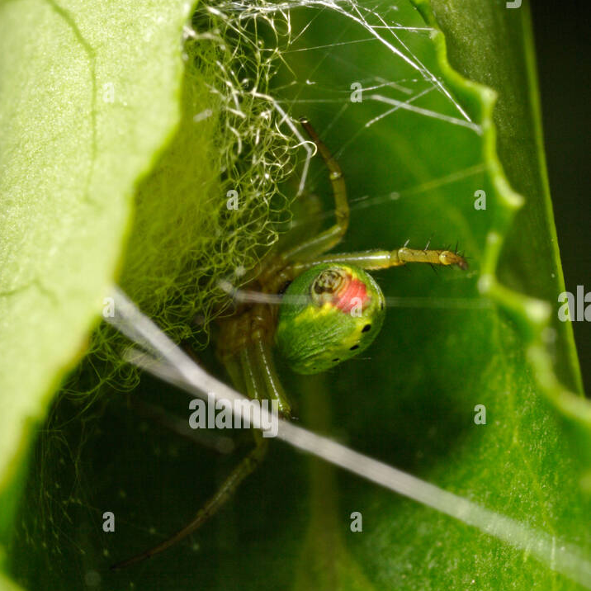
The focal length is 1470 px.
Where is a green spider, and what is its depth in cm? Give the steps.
Position in the image: (297, 322)
Edges: (122, 566), (342, 174)
Size in the image = sqrt((342 - 122)^2 + (566 - 174)^2) = 450 px
Real size ≈ 1.6 cm
Distance = focal length * real size / size in the image = 1470 * 1.6 / 450 = 5.2 cm
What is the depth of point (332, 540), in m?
0.04
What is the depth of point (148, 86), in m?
0.04
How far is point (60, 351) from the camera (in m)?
0.03
